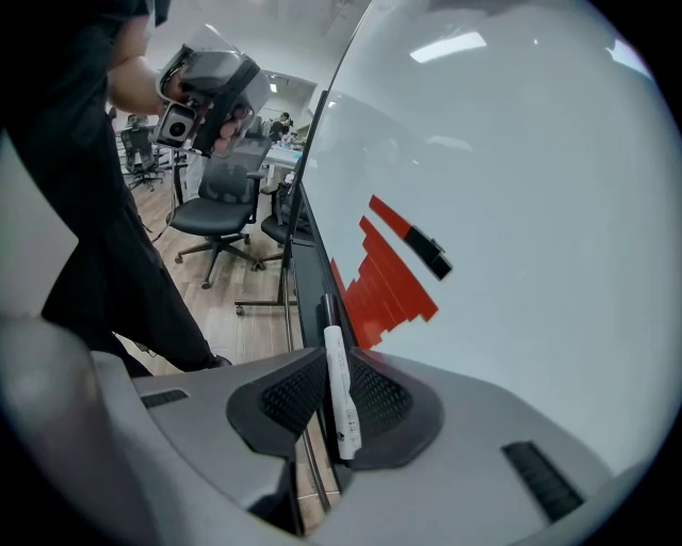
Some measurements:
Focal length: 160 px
the tray at (x=310, y=283) distance from lens (centimetres): 19.2
the red stepped marking at (x=385, y=280) depth value (centimetres): 11.4
closer one (the surface at (x=339, y=139), the surface at (x=427, y=133)): surface at (x=427, y=133)
nearer to lens (the surface at (x=274, y=172) / the surface at (x=408, y=179)): surface at (x=408, y=179)
direct distance the red stepped marking at (x=385, y=280)–the surface at (x=408, y=179) (centimetres): 7.3
